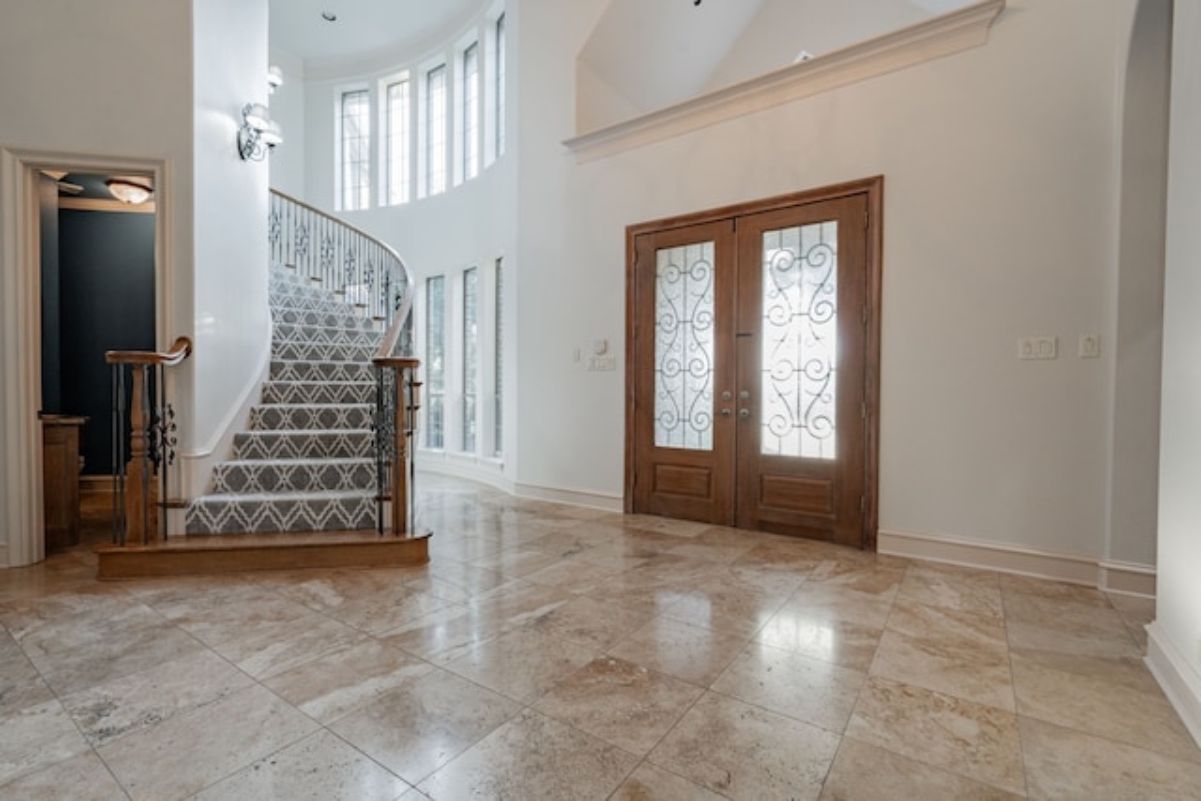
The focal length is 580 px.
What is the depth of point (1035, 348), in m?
3.27
